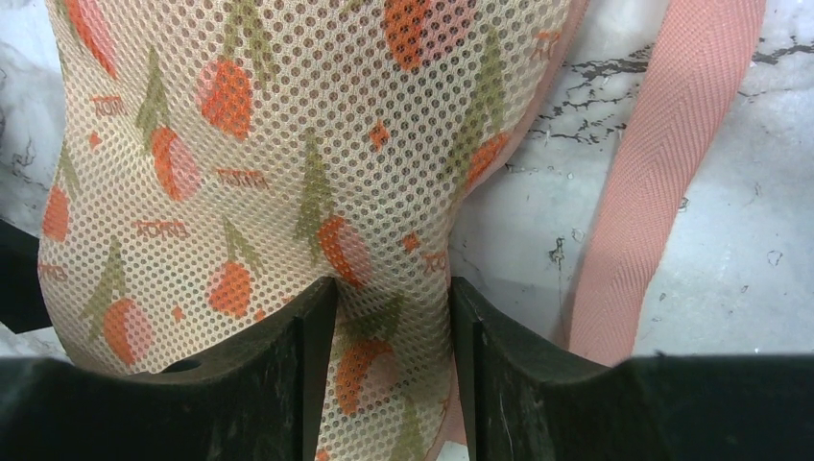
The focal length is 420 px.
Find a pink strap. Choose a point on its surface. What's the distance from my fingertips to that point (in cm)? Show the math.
Where the fingertips would meet: at (390, 284), depth ≈ 14.9 cm
Pink strap: at (710, 28), depth ≈ 10.3 cm
Ahead = object depth - fingertip depth = 10.3 - 14.9 = -4.6 cm
Right of the fingertips ≈ 8.2 cm
Down from the fingertips ≈ -7.0 cm
Straight-line distance = √(ahead² + right² + down²) = √((-4.6)² + 8.2² + (-7.0)²) = 11.7 cm
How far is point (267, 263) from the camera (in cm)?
14.6
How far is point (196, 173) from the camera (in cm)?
13.8
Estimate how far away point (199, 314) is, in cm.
15.8
